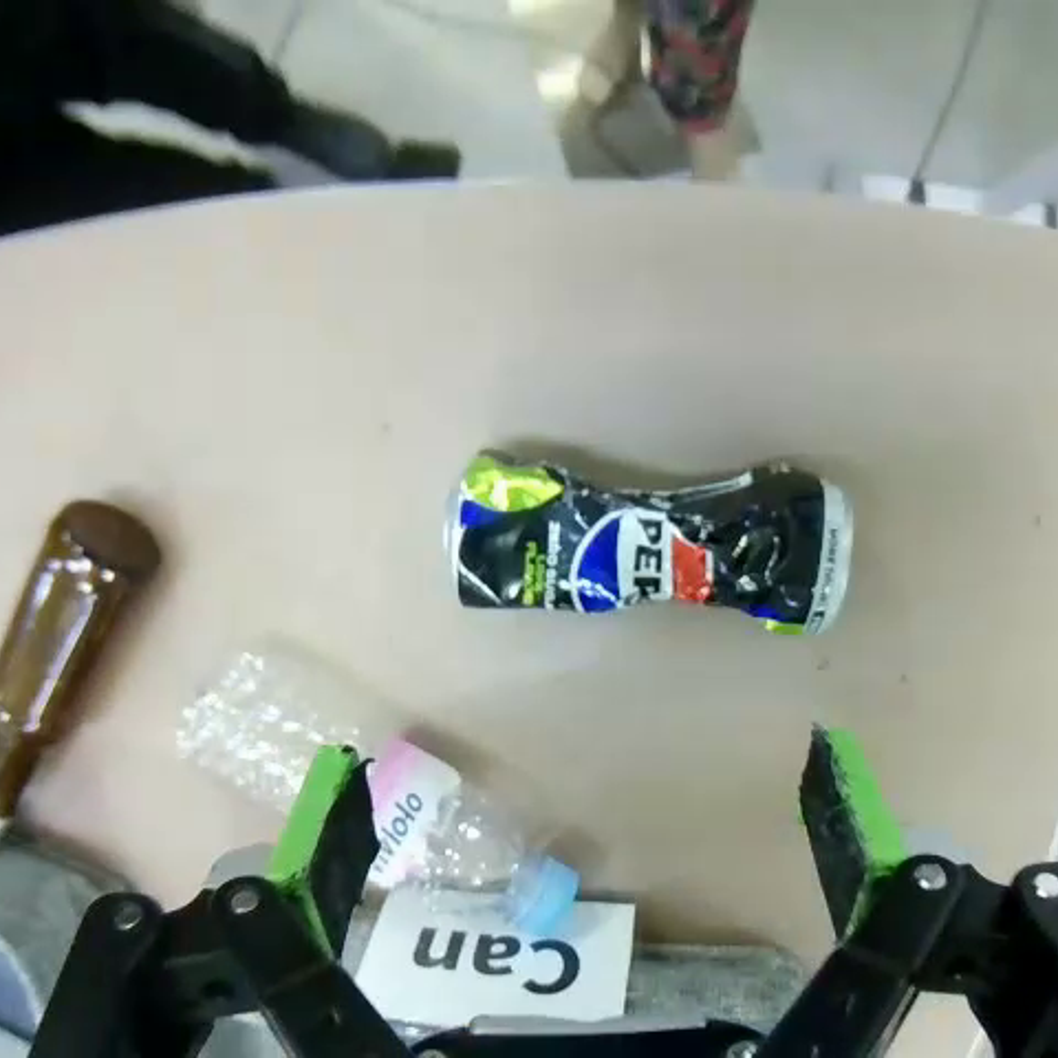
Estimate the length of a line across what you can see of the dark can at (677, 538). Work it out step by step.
True size ≈ 12.6 cm
Opposite edges: (451, 520), (850, 553)
Apparent size = √((850 − 451)² + (553 − 520)²) = 400 px
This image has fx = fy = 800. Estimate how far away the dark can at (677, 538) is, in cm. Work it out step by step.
Distance = focal length × true size ÷ apparent size = 800 × 12.6 ÷ 400 = 25.2 cm
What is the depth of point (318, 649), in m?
0.325
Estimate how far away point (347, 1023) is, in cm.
7.2
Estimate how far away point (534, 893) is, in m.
0.294
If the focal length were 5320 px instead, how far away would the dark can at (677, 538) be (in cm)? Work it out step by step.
Distance = focal length × true size ÷ apparent size = 5320 × 12.6 ÷ 400 = 167.6 cm
